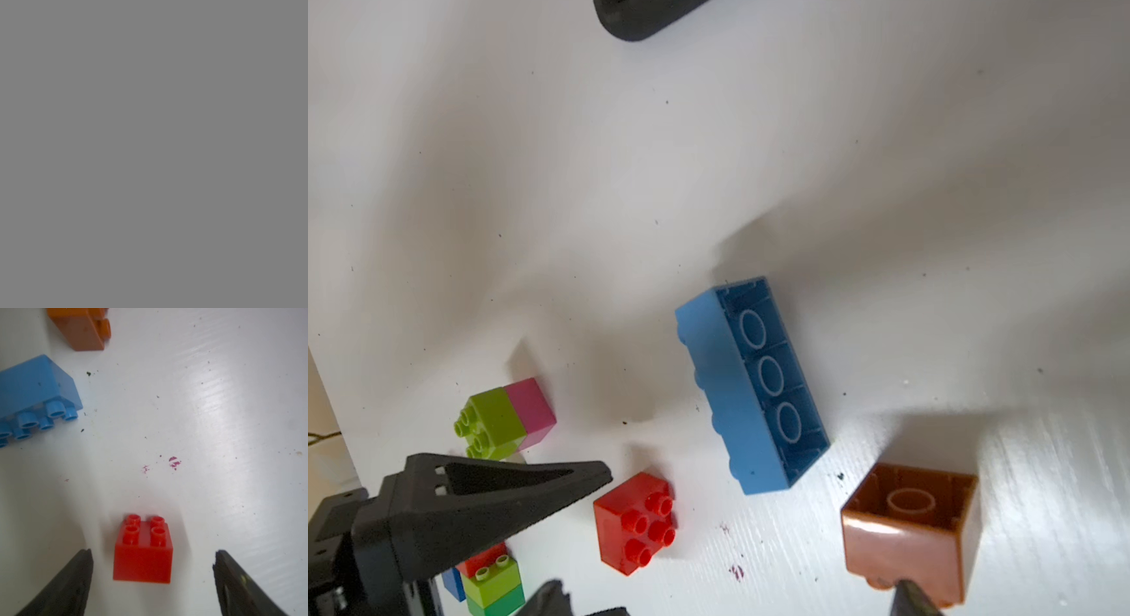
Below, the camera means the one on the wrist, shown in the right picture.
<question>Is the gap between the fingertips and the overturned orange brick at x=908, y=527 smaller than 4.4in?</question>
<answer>Yes</answer>
